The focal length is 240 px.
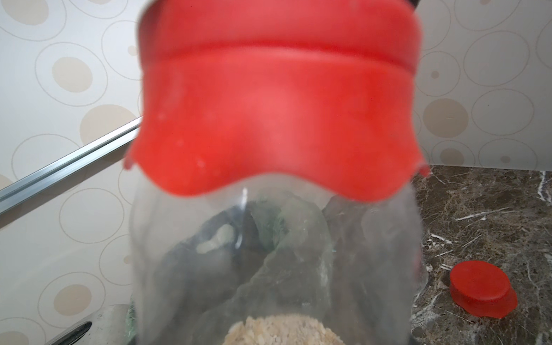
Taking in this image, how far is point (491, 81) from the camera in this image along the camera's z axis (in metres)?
0.52

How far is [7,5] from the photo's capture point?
15.17 inches

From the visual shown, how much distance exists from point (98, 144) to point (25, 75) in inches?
6.01

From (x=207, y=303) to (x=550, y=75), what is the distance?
27.28 inches

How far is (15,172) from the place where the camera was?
39.9 centimetres

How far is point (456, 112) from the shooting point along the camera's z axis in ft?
1.99

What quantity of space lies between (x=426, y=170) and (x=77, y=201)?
2.520 feet

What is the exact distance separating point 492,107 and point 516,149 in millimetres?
107

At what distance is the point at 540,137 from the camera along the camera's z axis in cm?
50.8

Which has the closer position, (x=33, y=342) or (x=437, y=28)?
(x=33, y=342)

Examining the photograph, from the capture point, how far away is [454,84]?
57.9 cm

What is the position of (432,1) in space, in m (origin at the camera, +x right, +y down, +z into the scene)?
(0.346, -0.353, 0.530)

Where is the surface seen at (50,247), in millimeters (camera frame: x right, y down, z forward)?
(-423, 132, 434)

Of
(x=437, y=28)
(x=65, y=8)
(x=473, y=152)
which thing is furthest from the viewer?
(x=473, y=152)

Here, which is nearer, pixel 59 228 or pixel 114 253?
pixel 59 228

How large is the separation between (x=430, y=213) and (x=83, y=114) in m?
0.73

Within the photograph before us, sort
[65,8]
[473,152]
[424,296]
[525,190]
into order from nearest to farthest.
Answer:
[424,296] < [65,8] < [525,190] < [473,152]

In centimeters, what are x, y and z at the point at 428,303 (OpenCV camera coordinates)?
(23.4, 18.9, 36.7)

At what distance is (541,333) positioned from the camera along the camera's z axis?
28.7 cm

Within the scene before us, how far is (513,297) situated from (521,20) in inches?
18.13

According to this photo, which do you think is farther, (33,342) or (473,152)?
(473,152)

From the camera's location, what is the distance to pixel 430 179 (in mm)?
604

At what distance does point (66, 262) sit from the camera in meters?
0.45
